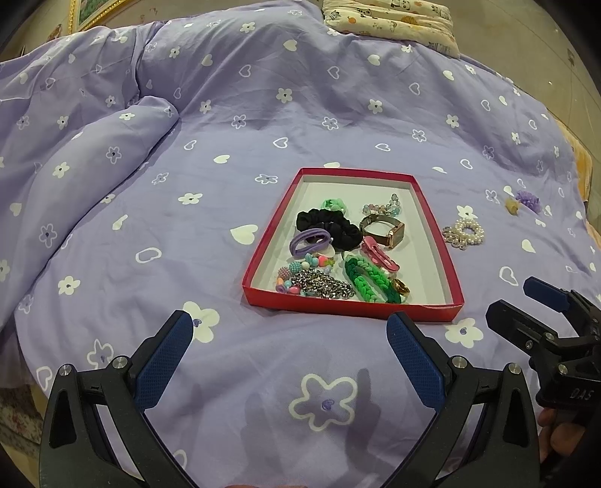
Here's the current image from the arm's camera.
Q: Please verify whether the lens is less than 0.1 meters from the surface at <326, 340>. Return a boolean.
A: False
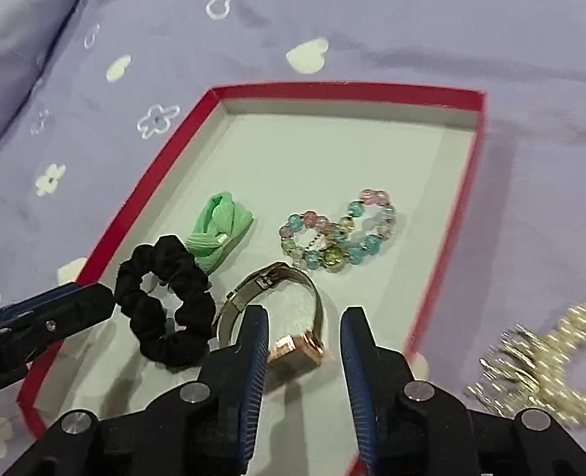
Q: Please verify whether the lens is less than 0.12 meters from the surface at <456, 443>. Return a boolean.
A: True
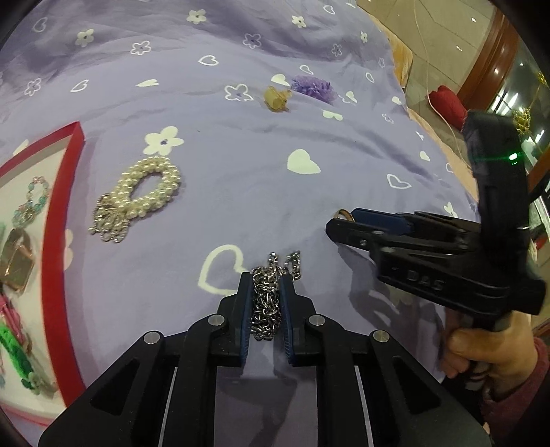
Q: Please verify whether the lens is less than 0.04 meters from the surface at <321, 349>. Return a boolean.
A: False
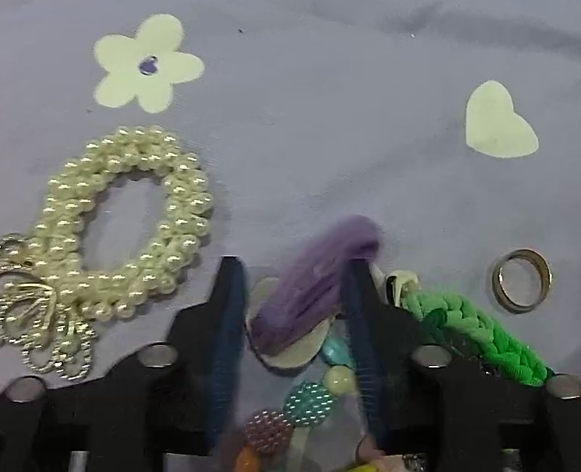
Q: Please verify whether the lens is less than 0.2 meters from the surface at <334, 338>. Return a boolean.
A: True
